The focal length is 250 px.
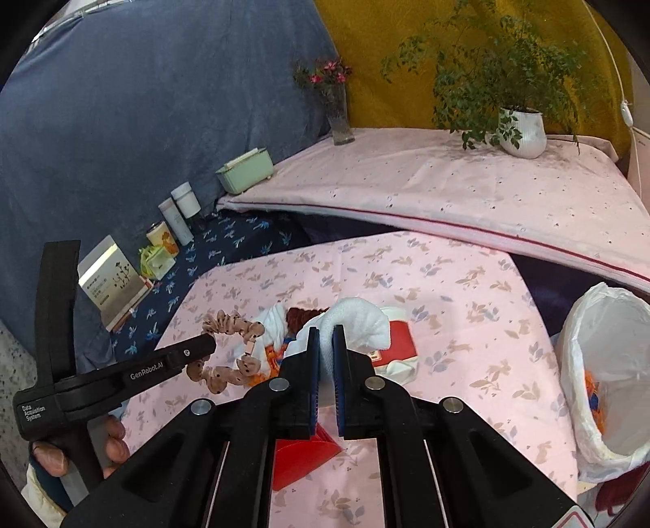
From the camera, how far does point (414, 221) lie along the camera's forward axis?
426 millimetres

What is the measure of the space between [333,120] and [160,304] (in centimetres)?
97.8

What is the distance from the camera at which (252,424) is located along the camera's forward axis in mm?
60

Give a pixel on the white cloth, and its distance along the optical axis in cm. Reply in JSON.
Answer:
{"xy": [358, 321], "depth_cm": 13.7}

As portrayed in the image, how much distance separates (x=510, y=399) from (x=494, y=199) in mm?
353

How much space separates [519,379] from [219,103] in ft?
3.786

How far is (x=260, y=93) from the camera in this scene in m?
0.846

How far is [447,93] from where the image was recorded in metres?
0.489

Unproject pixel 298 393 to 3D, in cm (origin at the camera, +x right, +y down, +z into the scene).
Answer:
(-1.0, 4.1, 7.8)

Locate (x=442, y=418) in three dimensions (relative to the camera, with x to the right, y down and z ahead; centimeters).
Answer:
(3.5, 4.3, 6.1)

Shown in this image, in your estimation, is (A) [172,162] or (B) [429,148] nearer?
(B) [429,148]

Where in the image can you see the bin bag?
(601, 366)

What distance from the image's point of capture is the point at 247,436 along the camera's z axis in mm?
55

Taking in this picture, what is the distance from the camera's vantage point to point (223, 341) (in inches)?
15.21

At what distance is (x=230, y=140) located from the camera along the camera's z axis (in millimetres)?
871

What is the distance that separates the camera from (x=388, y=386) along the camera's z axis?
0.076 metres

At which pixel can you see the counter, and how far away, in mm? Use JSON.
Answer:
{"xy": [447, 325], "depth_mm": 282}

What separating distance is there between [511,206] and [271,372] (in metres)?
0.467

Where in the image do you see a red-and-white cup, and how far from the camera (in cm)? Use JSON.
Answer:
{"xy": [396, 353], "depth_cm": 24.8}

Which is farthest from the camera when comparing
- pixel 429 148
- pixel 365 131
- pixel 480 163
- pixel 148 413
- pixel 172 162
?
pixel 365 131

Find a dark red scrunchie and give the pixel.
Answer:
(303, 315)

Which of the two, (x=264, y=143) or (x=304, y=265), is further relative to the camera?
(x=264, y=143)
